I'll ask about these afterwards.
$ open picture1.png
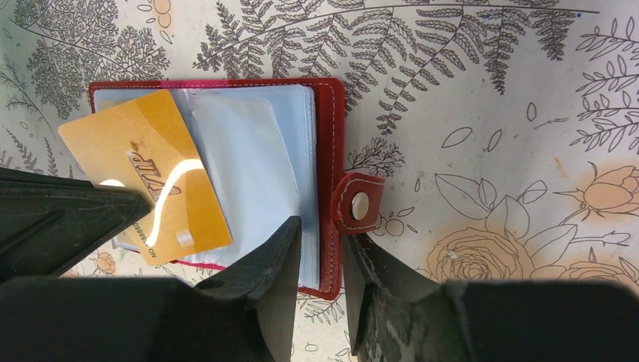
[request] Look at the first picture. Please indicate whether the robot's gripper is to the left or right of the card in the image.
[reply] right
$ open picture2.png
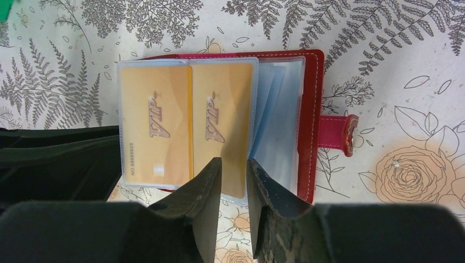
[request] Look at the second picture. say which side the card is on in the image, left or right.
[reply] left
